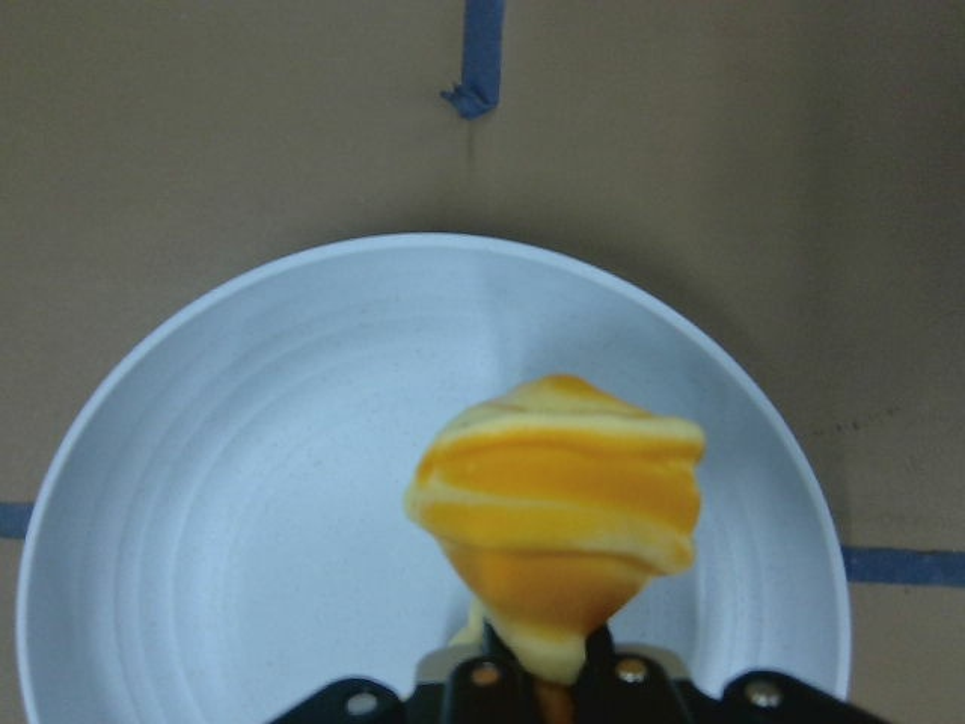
Q: is the plate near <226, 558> left of the jaws
True or false?
A: true
Q: how far is the plate in front of gripper along the direction its pointing
Report lengths in cm. Tell me briefly.
A: Approximately 3.4 cm.
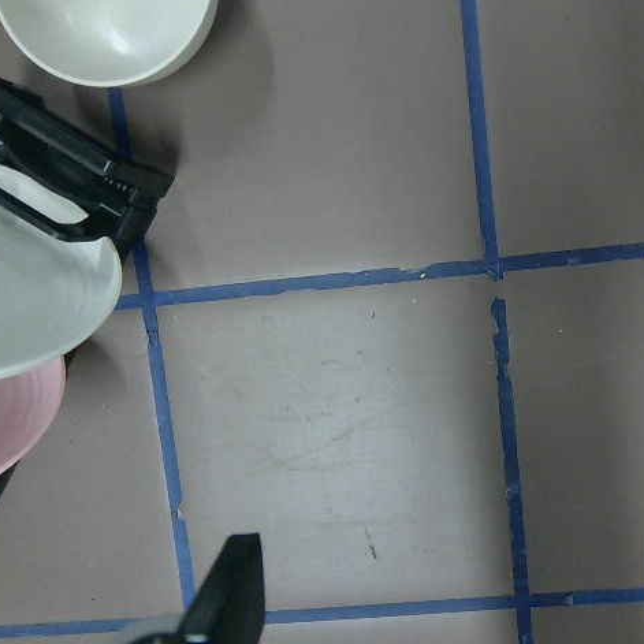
Q: is the plate near <37, 294> left of the jaws
True or false?
A: true
Q: how far is the plate near <37, 294> in front of gripper along the direction its pointing
Report lengths in cm. Tell me briefly.
A: Approximately 22.5 cm.
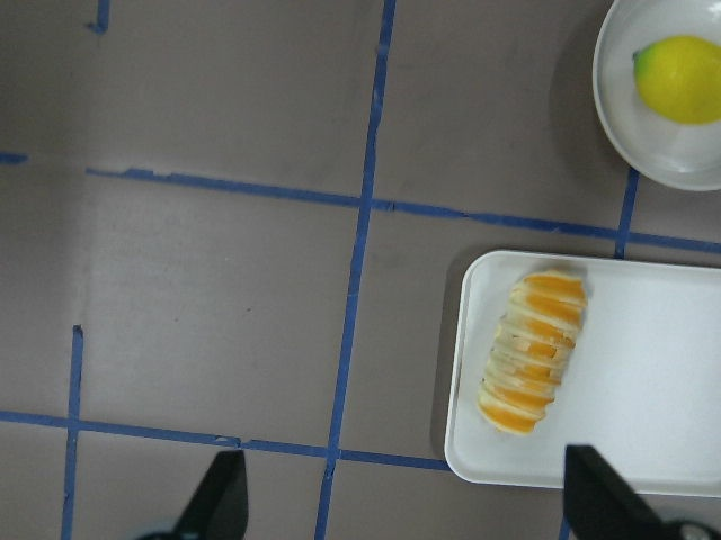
Q: is the plate near <637, 396> left of the jaws
True or false?
A: false
Q: how far is the plate near <637, 396> in front of gripper along the direction its pointing
Report lengths in cm. Tell me briefly.
A: Approximately 33.0 cm.
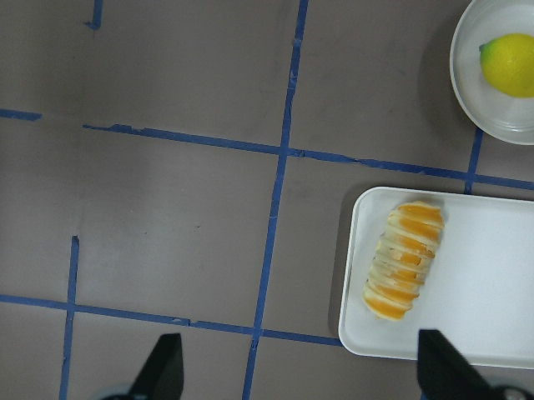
Q: is the plate near <477, 292> left of the jaws
True or false?
A: false
Q: how far is the plate near <477, 292> in front of gripper along the direction its pointing
Report lengths in cm. Tell me briefly.
A: Approximately 33.8 cm.
